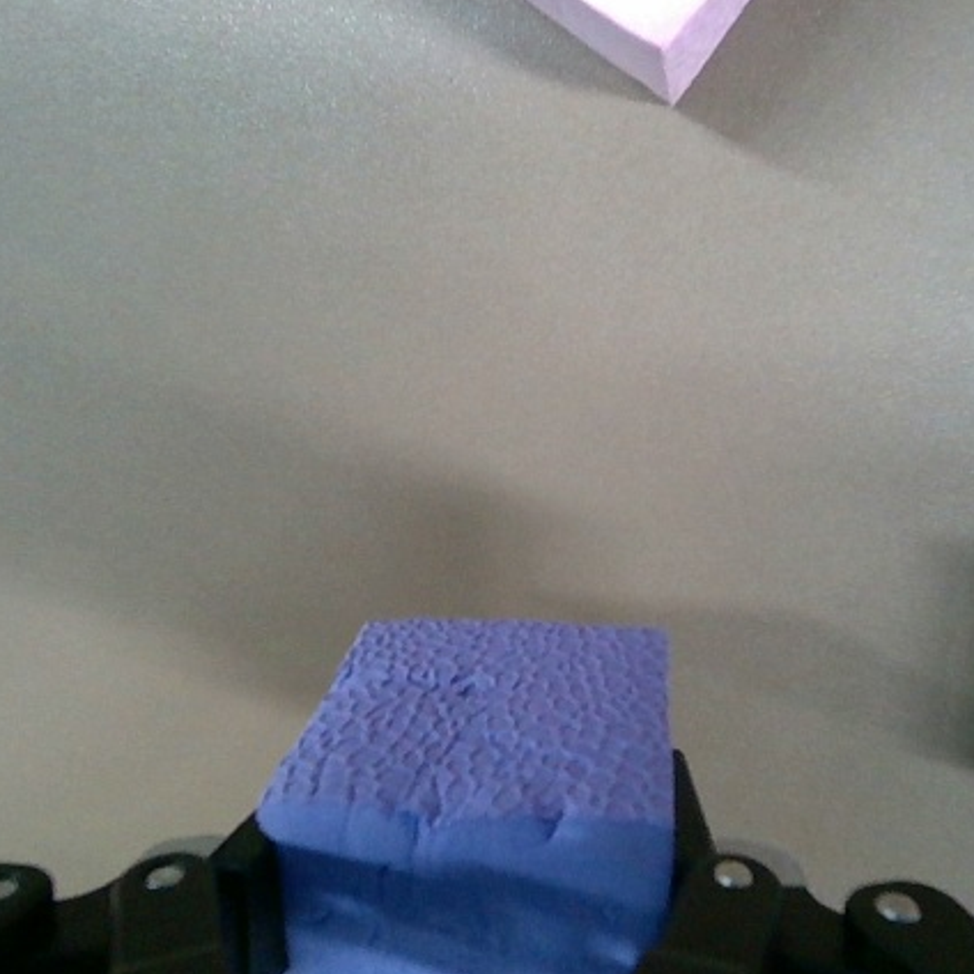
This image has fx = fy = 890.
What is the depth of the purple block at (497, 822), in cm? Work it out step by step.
Physical size ~ 5.5 cm
Edges: (260, 822), (671, 822)
Size in pixels = 671 - 260 = 411 px
Distance = focal length * physical size / size in pixels = 890 * 5.5 / 411 = 11.9 cm
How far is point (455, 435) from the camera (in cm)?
22.1
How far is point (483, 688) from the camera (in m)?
0.147
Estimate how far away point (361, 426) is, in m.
0.223
